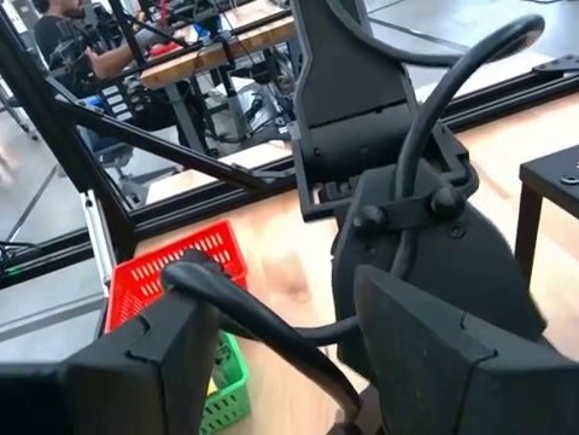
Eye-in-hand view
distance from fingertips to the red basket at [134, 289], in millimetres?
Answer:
410 millimetres.
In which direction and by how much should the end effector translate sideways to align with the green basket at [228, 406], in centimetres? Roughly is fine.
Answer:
Left 3 centimetres.
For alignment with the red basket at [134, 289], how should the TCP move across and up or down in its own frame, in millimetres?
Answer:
Left 159 millimetres and down 199 millimetres.
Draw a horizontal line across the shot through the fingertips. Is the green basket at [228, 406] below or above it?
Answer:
Below.
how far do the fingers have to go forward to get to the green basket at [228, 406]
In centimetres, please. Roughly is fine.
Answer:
14 centimetres.
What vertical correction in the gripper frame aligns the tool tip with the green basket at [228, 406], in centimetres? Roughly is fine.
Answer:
Down 20 centimetres.
